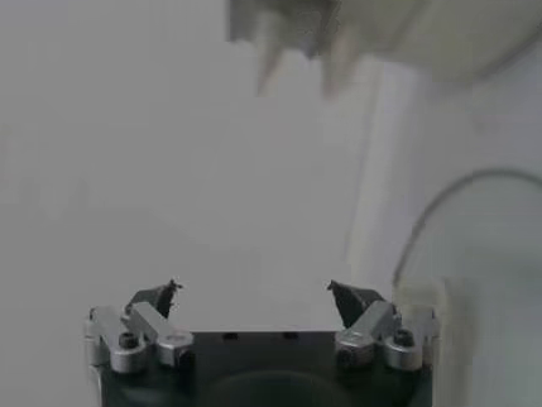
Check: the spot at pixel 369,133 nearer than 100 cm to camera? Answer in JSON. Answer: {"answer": true}
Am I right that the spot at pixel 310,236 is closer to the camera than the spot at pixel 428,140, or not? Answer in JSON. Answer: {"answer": false}
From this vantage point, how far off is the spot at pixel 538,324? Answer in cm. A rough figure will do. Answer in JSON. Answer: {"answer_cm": 26}
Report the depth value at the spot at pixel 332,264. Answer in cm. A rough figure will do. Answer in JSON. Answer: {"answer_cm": 65}
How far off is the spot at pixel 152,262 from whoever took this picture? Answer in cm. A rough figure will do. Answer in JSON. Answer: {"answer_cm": 60}
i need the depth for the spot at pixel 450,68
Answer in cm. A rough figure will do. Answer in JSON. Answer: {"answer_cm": 36}
